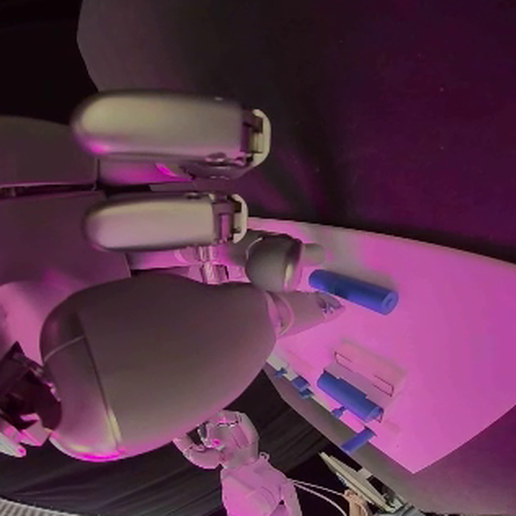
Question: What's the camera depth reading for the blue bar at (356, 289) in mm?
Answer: ~120 millimeters.

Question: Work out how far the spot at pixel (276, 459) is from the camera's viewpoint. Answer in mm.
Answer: ~1451 millimeters.

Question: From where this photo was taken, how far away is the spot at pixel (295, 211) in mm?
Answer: ~153 millimeters.

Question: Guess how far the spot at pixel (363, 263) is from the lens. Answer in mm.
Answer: ~125 millimeters.

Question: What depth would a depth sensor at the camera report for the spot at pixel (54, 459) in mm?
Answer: ~724 millimeters.

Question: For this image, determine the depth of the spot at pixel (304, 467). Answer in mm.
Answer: ~1587 millimeters.

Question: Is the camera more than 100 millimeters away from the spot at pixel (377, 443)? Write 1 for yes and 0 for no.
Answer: 1

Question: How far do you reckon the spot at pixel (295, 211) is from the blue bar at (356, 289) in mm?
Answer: ~65 millimeters.

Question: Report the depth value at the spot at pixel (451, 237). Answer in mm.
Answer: ~84 millimeters.

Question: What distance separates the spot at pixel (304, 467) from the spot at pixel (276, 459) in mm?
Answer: ~456 millimeters.

